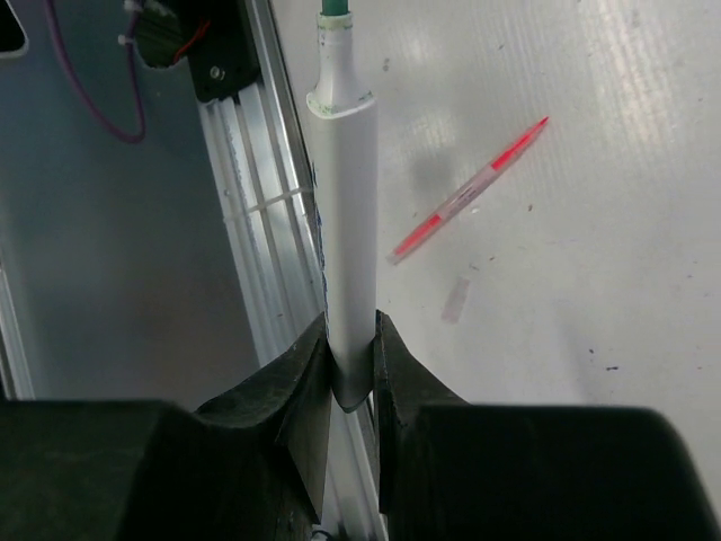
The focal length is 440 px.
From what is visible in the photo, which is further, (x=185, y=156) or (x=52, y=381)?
(x=52, y=381)

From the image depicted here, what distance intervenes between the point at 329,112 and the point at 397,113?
0.909 ft

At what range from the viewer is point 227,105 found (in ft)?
1.315

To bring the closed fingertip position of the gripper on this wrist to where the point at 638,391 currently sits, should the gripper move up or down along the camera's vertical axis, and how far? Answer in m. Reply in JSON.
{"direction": "down", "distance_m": 0.059}

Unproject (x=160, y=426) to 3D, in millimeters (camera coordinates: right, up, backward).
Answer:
(-16, -12, -34)

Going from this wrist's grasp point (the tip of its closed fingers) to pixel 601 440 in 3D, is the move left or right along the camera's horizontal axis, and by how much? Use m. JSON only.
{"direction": "right", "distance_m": 0.022}

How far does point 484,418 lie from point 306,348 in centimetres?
8.0

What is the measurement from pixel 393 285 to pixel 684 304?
18.9 cm

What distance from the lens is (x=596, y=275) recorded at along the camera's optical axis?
0.280 metres

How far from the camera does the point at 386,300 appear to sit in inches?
13.74

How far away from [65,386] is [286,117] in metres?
0.467

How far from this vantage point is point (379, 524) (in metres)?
0.368

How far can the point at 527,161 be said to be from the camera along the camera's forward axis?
0.961 feet

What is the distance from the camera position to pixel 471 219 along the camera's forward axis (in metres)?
0.313

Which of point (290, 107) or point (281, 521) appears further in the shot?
point (290, 107)

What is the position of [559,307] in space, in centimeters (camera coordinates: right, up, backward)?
(12.6, -2.6, -29.2)

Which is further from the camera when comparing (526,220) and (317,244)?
(317,244)

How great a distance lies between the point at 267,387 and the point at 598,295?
0.256 meters

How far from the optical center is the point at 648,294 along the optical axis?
0.881 ft

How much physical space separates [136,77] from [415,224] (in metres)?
0.341

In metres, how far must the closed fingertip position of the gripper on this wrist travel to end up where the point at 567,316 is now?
0.196

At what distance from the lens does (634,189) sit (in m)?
0.267

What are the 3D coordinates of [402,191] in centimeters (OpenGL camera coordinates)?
(2.5, 5.8, -33.5)

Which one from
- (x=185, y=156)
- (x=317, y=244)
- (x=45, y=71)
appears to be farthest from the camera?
(x=45, y=71)

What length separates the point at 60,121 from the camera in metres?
0.518

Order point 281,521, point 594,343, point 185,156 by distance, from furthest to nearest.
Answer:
point 185,156 > point 594,343 > point 281,521

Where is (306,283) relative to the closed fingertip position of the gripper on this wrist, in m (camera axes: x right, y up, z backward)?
(-0.048, 0.005, -0.231)
